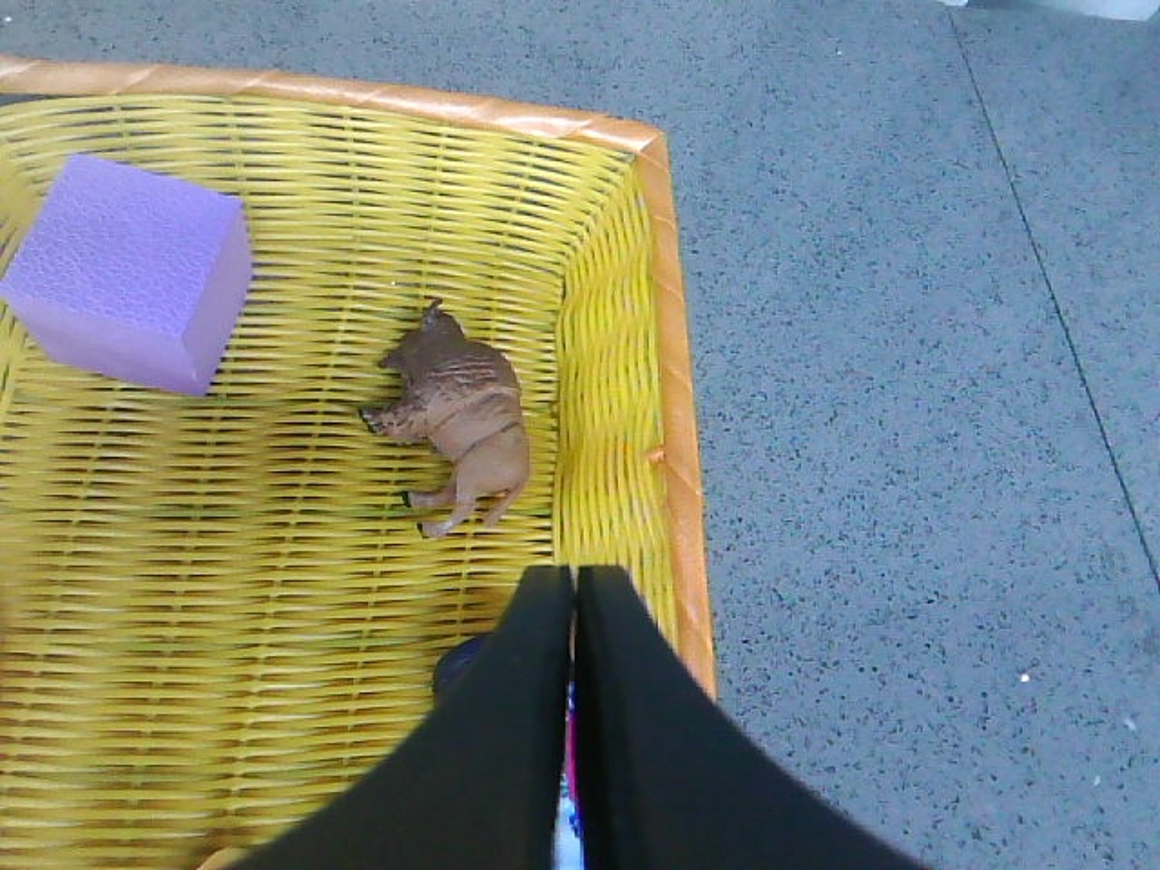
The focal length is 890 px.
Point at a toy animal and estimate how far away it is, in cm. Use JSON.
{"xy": [454, 419], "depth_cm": 34.7}
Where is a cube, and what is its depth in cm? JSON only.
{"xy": [129, 274], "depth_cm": 31.1}
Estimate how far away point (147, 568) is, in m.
0.330
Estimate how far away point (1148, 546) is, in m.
0.409
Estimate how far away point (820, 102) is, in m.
0.496
